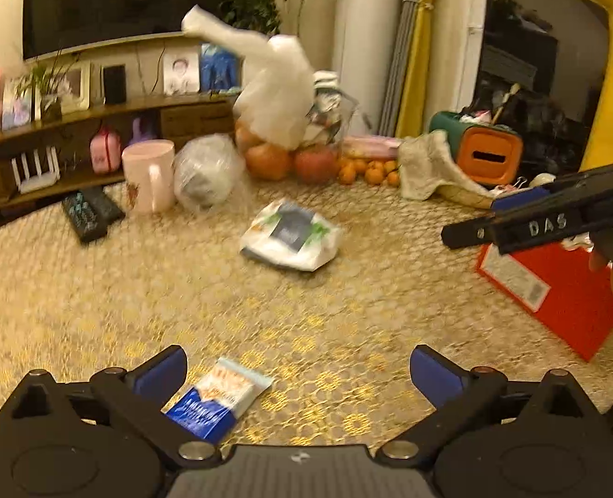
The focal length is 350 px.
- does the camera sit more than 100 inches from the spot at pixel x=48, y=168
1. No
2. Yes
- 1
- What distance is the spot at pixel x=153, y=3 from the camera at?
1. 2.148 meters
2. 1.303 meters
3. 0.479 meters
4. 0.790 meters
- 2
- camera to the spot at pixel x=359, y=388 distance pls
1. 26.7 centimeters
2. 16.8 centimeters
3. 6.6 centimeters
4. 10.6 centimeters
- 1
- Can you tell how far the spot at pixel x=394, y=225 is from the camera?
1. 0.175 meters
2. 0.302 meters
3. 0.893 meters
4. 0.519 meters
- 4
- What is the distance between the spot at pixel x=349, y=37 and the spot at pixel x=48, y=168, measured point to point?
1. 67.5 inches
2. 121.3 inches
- 1
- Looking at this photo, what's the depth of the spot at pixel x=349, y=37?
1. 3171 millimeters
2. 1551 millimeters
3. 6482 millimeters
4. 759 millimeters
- 2
